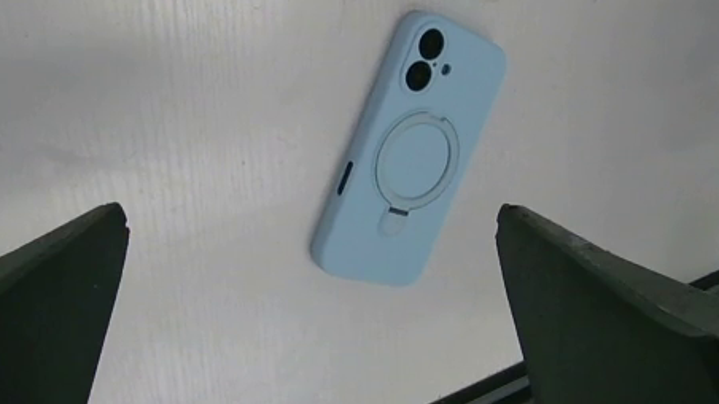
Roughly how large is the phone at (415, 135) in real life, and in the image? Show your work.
Real size ≈ 14.8 cm
Edge pixels: (356, 278), (460, 27)
Size in the image = √((460 − 356)² + (278 − 27)²) = 272 px
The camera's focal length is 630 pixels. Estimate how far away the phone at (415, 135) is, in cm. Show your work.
Depth = focal length × real size ÷ size in the image = 630 × 14.8 ÷ 272 = 34.3 cm
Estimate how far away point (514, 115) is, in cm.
38.0
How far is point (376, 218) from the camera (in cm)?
34.1
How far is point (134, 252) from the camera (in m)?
0.291
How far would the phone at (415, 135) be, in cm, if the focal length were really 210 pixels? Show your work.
Depth = focal length × real size ÷ size in the image = 210 × 14.8 ÷ 272 = 11.4 cm
